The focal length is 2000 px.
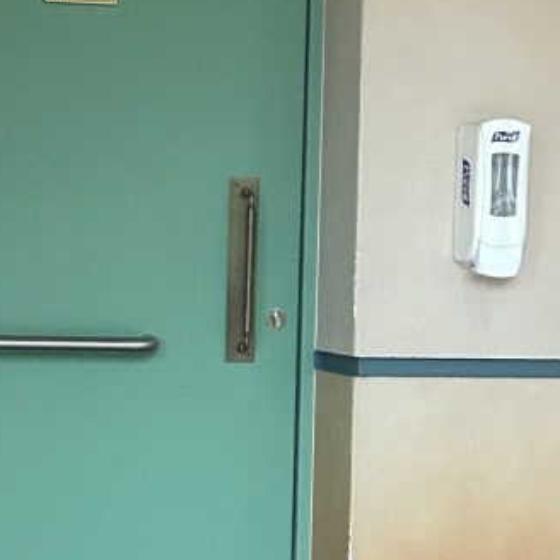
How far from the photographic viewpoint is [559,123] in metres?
4.42

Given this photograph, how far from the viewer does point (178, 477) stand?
4.41m

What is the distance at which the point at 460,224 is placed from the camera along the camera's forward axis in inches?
170

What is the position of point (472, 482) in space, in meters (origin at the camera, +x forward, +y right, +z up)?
(4.39, 0.42, -0.44)

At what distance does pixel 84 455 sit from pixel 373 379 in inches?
25.6

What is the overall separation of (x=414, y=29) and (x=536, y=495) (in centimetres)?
106

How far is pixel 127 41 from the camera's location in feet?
14.3

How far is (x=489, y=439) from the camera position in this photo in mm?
4401

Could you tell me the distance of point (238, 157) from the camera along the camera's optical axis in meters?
4.42

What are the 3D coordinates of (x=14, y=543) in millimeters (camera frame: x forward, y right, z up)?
(4319, -574, -570)

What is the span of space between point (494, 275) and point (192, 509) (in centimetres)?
84

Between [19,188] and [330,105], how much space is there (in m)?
0.72

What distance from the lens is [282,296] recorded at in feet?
14.6

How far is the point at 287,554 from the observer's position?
449 centimetres

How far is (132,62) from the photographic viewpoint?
4.35 meters

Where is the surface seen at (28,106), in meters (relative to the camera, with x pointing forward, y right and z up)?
(4.30, -0.54, 0.37)

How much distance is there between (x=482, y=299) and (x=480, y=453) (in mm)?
336

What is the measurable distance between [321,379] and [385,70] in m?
0.71
